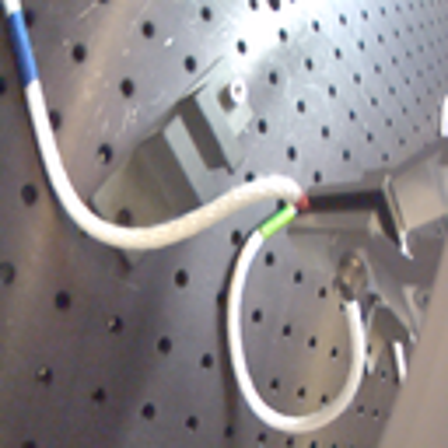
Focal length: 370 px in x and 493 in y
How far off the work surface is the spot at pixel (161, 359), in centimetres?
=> Its height is 0.0 cm.
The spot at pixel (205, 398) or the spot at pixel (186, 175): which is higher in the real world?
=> The spot at pixel (186, 175) is higher.
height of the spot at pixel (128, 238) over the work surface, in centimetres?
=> Its height is 2.0 cm.
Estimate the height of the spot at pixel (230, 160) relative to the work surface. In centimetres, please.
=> It's 2.8 cm up.
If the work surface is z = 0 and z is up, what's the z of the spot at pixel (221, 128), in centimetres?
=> Its height is 2.8 cm.
